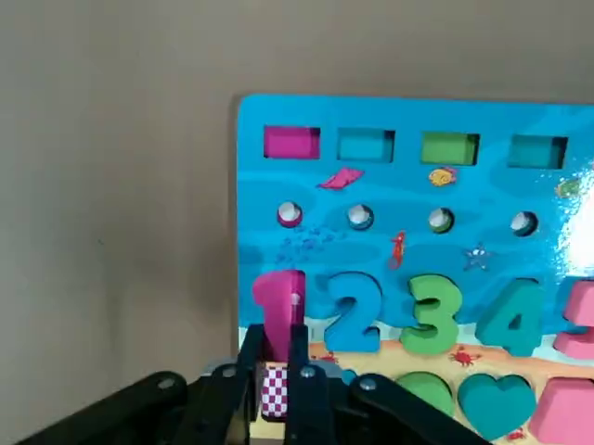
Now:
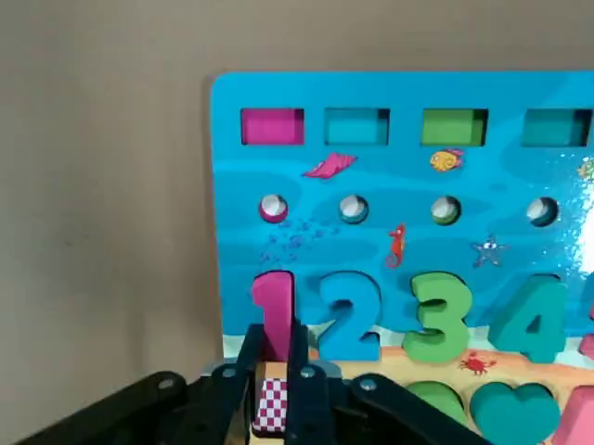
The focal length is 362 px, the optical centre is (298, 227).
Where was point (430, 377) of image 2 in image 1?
[423, 368]
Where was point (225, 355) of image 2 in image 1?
[240, 345]
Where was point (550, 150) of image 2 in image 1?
[532, 171]
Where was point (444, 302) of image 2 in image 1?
[437, 301]
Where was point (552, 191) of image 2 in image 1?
[533, 206]
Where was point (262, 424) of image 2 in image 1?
[270, 409]
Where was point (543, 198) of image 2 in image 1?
[525, 212]
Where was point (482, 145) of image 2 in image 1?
[473, 164]
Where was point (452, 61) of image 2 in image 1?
[450, 91]
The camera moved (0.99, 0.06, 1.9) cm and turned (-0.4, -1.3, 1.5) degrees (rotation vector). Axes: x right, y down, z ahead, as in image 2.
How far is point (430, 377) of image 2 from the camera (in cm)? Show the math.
In image 1: (423, 368)
Lens distortion: small
Corrected for the turn = (423, 368) rotated by (0.4, 1.3, -1.5) degrees = (436, 363)
Shift in y = 363 - 377 = -14 px
Pixels from centre = 363 - 227 = 136 px
Depth = (focal length · move down - pixels from centre · move ahead) / shift = (362 · 0.06 - 136 · 1.9) / (-14) = (21.72 - 258.4) / (-14) = -236.68 / (-14) = 16.9 cm
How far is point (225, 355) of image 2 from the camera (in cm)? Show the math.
In image 1: (240, 345)
Lens distortion: small
Corrected for the turn = (240, 345) rotated by (0.4, 1.3, -1.5) degrees = (252, 343)
Shift in x = 252 - 225 = 27 px
Pixels from centre = 252 - 298 = -46 px
Depth = (focal length · move right - pixels from centre · move ahead) / shift = (362 · 0.99 - (-46) · 1.9) / 27 = (358.38 - (-87.4)) / 27 = 445.78 / 27 = 16.5 cm
